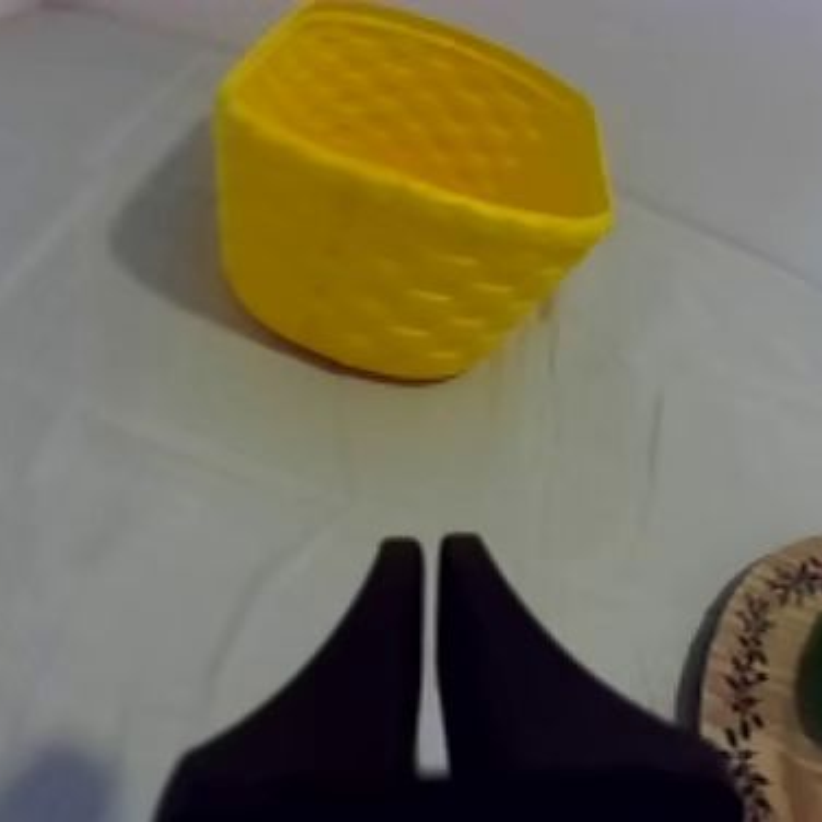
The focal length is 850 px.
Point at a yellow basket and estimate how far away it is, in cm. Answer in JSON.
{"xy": [416, 204], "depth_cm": 33.9}
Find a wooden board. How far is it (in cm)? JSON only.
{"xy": [814, 777], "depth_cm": 32.1}
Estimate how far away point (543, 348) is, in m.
0.499
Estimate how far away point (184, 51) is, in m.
0.635
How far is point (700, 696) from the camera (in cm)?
33.8
